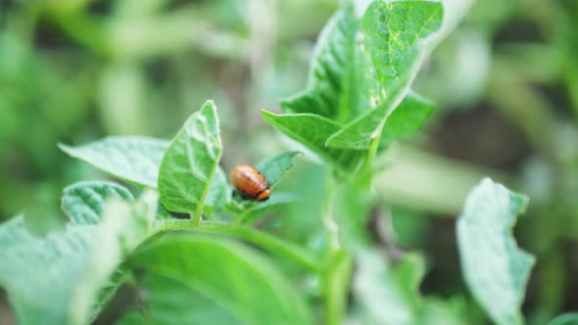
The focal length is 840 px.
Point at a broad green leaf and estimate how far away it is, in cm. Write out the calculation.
Position in the image: (191, 162)
Edges: (176, 210), (210, 101)
Span in pixels = √((210 − 176)² + (210 − 101)²) = 114 px
True span ≈ 2.1 cm
Depth = focal length × true span / span in pixels = 840 × 2.1 / 114 = 15.5 cm
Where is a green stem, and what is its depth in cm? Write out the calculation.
Position in the image: (250, 238)
Edges: (166, 222), (316, 259)
Span in pixels = √((316 − 166)² + (259 − 222)²) = 154 px
True span ≈ 3.3 cm
Depth = focal length × true span / span in pixels = 840 × 3.3 / 154 = 18.0 cm
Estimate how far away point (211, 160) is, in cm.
15.2
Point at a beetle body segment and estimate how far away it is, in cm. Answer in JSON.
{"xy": [250, 182], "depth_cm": 17.9}
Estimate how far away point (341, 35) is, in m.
0.175
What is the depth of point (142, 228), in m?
0.149
